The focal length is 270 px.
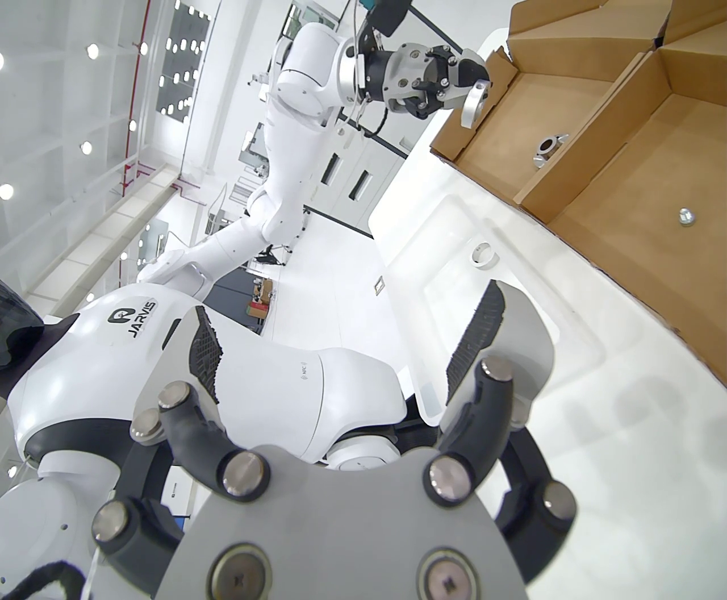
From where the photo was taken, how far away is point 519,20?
0.452 m

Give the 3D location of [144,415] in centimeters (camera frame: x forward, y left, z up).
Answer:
(7.5, 5.7, -3.5)

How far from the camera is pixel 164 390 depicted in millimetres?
78

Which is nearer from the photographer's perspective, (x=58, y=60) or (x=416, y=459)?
(x=416, y=459)

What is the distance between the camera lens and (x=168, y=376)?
0.283 feet

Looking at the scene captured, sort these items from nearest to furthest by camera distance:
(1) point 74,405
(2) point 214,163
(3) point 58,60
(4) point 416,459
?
1. (4) point 416,459
2. (1) point 74,405
3. (3) point 58,60
4. (2) point 214,163

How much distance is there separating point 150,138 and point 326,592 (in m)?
7.324

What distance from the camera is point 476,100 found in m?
0.291

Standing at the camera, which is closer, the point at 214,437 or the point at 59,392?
the point at 214,437

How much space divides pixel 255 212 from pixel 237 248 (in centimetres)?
8.0

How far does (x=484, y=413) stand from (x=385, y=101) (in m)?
0.382

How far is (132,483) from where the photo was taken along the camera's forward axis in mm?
63

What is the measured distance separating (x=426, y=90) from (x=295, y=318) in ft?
12.687

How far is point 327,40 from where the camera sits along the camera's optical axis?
35.3cm

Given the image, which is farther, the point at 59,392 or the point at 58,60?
the point at 58,60

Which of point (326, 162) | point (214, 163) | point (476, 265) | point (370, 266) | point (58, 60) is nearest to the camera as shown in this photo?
point (476, 265)

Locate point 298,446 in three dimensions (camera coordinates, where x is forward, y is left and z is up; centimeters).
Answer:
(47.1, 8.5, -27.2)

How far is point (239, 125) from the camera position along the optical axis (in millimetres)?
5375

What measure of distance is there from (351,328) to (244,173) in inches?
186.67

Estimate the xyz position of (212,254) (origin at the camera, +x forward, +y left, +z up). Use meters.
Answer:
(0.543, 0.269, 0.073)

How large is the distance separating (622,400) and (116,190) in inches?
283.50

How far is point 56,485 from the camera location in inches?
10.80

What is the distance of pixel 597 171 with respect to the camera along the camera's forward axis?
0.320 meters
